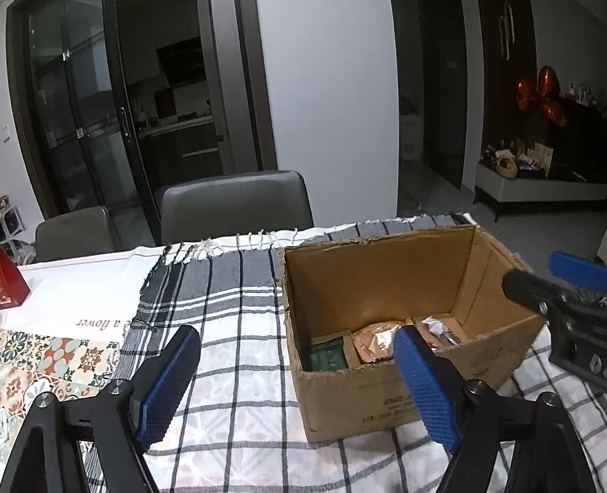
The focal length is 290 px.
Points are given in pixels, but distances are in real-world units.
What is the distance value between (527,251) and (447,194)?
1028 mm

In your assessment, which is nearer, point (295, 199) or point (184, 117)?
point (295, 199)

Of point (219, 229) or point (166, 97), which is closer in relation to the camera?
point (219, 229)

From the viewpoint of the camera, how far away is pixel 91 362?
1.125ft

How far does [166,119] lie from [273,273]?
3548 mm

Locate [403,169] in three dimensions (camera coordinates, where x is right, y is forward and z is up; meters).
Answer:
(1.140, 3.067, 0.881)

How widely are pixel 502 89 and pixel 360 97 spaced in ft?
5.36

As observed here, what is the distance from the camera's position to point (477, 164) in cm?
210.7

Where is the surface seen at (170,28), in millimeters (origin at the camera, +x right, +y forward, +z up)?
(-1500, 2351, 2518)

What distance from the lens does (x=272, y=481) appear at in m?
0.21

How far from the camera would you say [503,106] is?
1.79 m

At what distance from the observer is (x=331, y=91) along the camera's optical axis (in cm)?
114.2

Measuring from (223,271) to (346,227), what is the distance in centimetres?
27.7

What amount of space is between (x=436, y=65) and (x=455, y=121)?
2.371 feet

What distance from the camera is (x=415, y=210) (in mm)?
1723

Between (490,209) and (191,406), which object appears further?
(490,209)

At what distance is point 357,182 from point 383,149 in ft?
0.70

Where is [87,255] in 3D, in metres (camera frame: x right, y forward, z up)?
(-0.602, 0.643, -0.023)

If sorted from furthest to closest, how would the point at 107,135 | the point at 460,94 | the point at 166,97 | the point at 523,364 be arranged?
the point at 166,97, the point at 460,94, the point at 107,135, the point at 523,364

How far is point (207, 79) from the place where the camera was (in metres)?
1.28

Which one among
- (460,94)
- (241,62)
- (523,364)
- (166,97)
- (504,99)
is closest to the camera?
(523,364)

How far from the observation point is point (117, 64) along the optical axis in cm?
101.9

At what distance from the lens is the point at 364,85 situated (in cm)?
113.0
